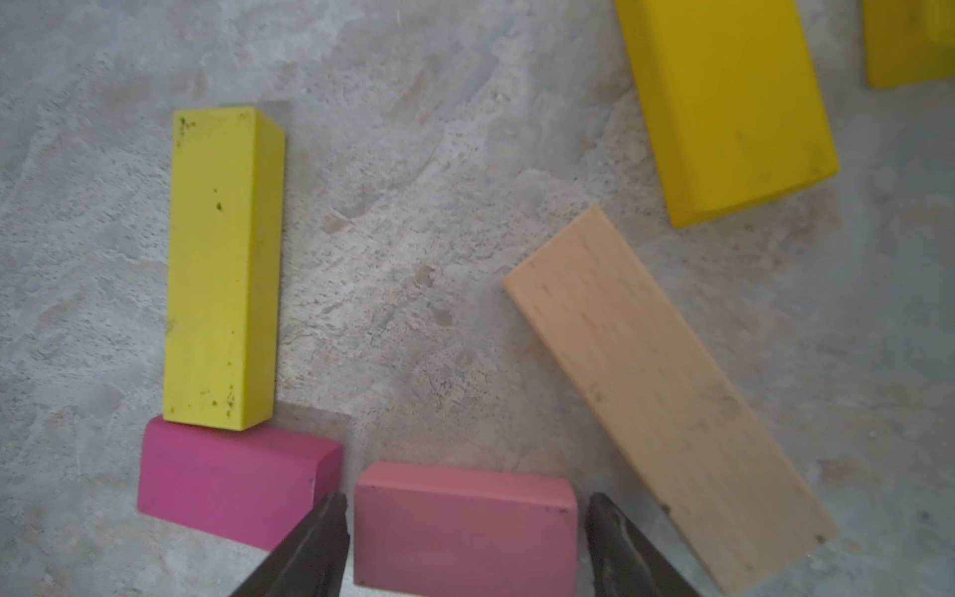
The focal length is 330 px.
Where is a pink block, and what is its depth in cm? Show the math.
Position in the image: (455, 531)
Edges: (355, 526), (577, 540)
Span in pixels = √((577 - 355)² + (540 - 526)²) = 222 px
Real span ≈ 5.8 cm
Depth = focal length · real span / span in pixels = 330 · 5.8 / 222 = 8.6 cm
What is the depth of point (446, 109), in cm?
10.4
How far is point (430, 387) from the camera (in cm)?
10.6
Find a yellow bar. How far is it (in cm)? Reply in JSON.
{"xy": [734, 113], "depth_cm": 7.8}
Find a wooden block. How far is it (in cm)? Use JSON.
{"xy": [694, 442], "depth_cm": 8.2}
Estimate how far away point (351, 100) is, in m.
0.109
